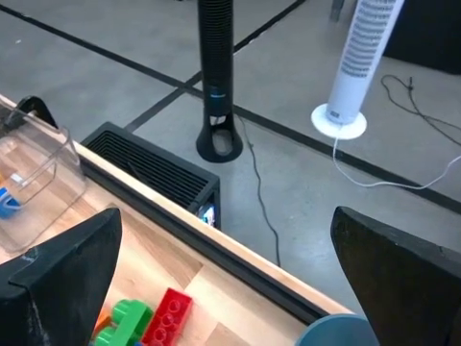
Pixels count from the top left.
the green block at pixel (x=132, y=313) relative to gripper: Left by 0.089 metres, down by 0.206 metres, forward by 0.162 metres.
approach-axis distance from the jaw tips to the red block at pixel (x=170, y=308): 0.174 metres.
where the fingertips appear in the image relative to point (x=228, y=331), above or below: Above.
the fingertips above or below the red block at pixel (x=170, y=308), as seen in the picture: Above.
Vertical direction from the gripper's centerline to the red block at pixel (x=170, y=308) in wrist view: Down.
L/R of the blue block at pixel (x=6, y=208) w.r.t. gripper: Left.
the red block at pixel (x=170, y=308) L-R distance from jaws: Left by 0.049 metres.
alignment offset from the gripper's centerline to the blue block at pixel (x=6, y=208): Left by 0.244 metres, down by 0.114 metres.
